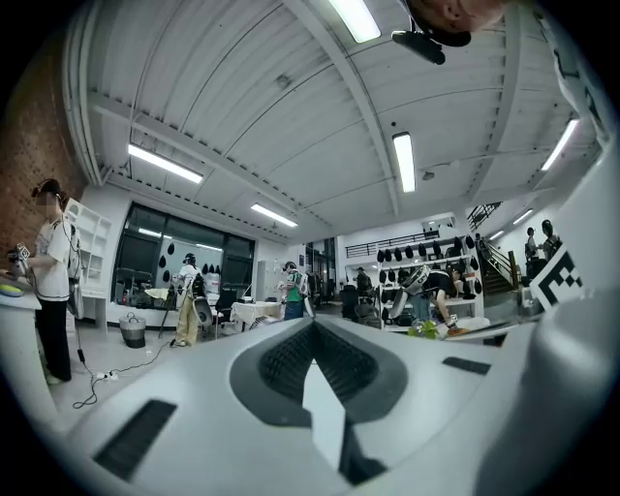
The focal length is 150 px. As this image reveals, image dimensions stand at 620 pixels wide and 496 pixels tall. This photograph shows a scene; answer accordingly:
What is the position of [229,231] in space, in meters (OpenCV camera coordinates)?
(-2.312, -0.476, 3.818)

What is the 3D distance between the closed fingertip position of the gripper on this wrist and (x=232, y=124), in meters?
2.227

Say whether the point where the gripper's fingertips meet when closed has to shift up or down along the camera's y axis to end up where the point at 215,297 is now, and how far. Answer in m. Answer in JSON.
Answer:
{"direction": "down", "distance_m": 1.053}

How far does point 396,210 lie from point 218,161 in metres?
3.608

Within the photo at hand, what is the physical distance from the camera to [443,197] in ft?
8.625

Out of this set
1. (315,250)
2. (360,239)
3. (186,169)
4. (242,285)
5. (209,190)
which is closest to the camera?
(186,169)

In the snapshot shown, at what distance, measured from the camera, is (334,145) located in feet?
5.775

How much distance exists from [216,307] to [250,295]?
4.874 feet

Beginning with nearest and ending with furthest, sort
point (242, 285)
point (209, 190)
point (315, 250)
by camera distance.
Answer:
point (209, 190) → point (242, 285) → point (315, 250)

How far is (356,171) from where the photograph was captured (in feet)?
7.298

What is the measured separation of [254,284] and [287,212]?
2.236 m

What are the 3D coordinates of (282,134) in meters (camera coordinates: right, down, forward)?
(-0.363, -1.458, 1.579)

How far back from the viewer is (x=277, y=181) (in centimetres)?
247.1

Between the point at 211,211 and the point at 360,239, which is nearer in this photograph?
the point at 211,211

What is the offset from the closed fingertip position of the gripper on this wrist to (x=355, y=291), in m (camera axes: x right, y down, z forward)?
(1.086, 1.020, 3.345)

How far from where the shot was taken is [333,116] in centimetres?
134.9

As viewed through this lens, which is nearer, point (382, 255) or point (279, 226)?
point (382, 255)

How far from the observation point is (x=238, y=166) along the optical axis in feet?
6.645

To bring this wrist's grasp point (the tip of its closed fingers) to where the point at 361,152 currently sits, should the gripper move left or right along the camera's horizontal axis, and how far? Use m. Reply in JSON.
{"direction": "right", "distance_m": 0.732}

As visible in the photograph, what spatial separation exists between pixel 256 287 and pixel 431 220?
302.83 inches

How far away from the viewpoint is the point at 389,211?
3462mm

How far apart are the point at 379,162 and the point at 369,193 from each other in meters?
0.839

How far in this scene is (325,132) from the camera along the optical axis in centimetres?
155.9

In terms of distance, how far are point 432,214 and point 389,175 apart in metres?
1.994

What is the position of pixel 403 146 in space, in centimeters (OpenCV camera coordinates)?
(106.2, -116.2, 131.4)

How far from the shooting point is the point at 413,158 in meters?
1.451
